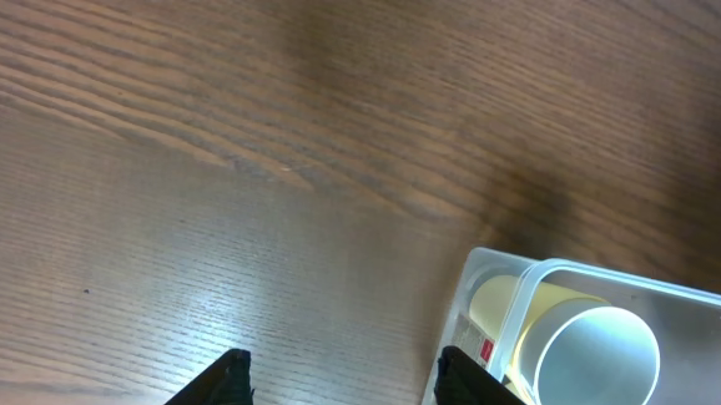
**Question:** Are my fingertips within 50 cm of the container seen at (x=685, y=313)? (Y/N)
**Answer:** Y

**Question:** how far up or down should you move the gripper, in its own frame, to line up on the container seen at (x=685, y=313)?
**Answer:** down 15.4 cm

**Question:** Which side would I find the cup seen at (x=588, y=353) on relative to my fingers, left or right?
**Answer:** right

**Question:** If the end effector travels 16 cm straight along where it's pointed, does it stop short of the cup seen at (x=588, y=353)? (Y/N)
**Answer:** N

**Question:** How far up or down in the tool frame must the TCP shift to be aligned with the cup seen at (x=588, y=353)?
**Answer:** down 10.9 cm

